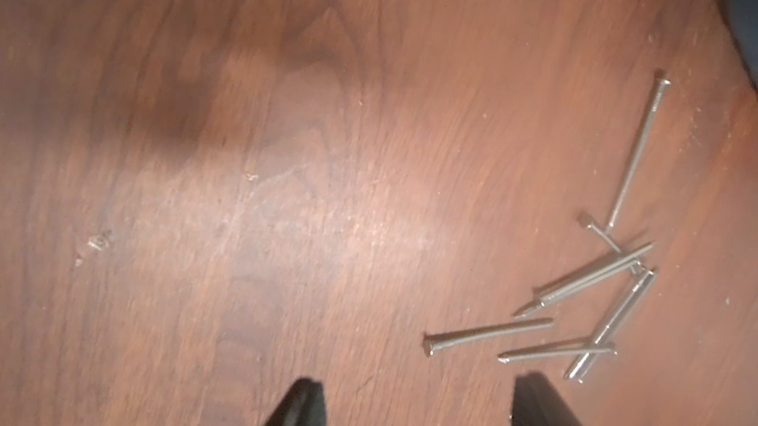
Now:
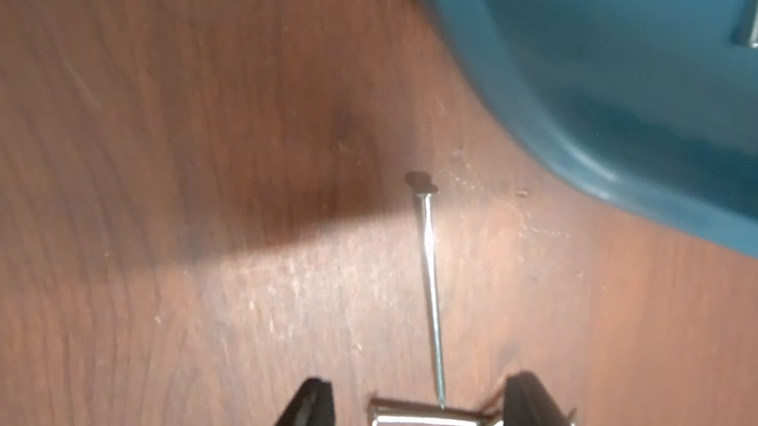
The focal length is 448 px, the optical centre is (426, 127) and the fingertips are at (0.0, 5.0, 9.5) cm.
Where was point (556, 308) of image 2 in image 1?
[678, 191]
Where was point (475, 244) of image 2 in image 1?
[666, 132]
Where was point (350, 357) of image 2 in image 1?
[587, 176]
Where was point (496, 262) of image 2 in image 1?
[669, 148]
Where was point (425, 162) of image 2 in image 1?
[673, 69]
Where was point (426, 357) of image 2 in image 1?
[616, 195]
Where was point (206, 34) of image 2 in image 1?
out of view
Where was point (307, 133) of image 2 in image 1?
[641, 20]
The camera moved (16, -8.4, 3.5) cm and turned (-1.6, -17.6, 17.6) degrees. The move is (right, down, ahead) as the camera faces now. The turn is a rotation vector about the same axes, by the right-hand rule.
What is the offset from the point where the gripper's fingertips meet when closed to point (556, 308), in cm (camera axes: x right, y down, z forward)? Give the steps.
In image 1: (678, 191)
Lens distortion: small
With the camera's turn undone = (678, 191) rotated by (1.6, 17.6, -17.6) degrees = (912, 68)
Parallax in x = 912 − 556 = 356 px
Pixels from centre = 912 − 426 = 486 px
Depth = (focal length × move right − pixels from centre × move ahead) / parallax = (448 × 16 − 486 × 3.5) / 356 = (7168 − 1701) / 356 = 5467 / 356 = 15.4 cm
Right of the camera ≈ 4.5 cm
Down from the camera ≈ 5.8 cm
From the fingertips = (right, down, depth) − fingertips = (4.5, 5.8, 15.4) − (0.0, 5.0, 9.5) = (4.5, 0.8, 5.9) cm
Between the fingers? no
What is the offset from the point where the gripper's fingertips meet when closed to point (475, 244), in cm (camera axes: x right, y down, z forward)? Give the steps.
In image 1: (666, 132)
Lens distortion: small
With the camera's turn undone = (666, 132) rotated by (1.6, 17.6, -17.6) degrees = (869, 2)
Parallax in x = 869 − 475 = 394 px
Pixels from centre = 869 − 426 = 443 px
Depth = (focal length × move right − pixels from centre × move ahead) / parallax = (448 × 16 − 443 × 3.5) / 394 = (7168 − 1550.5) / 394 = 5617.5 / 394 = 14.3 cm
Right of the camera ≈ 1.6 cm
Down from the camera ≈ 3.5 cm
From the fingertips = (right, down, depth) − fingertips = (1.6, 3.5, 14.3) − (0.0, 5.0, 9.5) = (1.6, -1.5, 4.8) cm
Between the fingers? no
